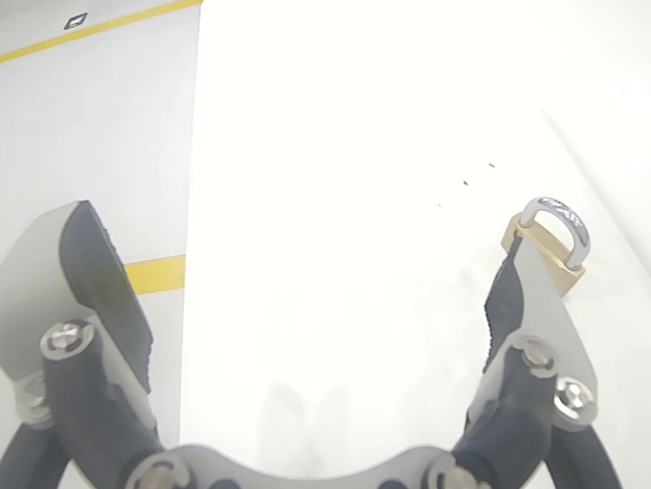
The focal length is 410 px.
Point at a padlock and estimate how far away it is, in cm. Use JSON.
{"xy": [565, 261], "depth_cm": 21.1}
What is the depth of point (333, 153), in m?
0.319
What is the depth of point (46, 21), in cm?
233.8
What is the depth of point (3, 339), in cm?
8.5
